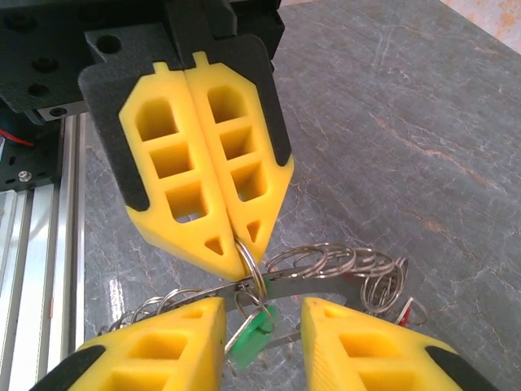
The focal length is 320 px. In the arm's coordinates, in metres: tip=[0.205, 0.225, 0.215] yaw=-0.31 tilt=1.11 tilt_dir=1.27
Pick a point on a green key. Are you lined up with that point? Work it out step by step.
Green key: at (252, 332)
Spot straight below the gripper: (265, 329)
Offset right in the picture ≈ -0.005 m
Offset up in the picture ≈ 0.000 m
Picture right, in the arm's axes = (cos(yaw), sin(yaw)) = (cos(-0.31), sin(-0.31)) = (0.952, -0.305)
Picture up, in the arm's axes = (-sin(yaw), cos(yaw)) = (0.305, 0.952)
Move = offset right × picture right + offset up × picture up = -0.005 × (0.952, -0.305) + 0.000 × (0.305, 0.952) = (-0.005, 0.002) m
New position = tip + move = (0.205, 0.225) + (-0.005, 0.002) = (0.200, 0.227) m
Distance to move = √((-0.005)² + 0.002²) = 0.005 m
Lined up (within 0.02 m)? 0.005 < 0.02, so yes
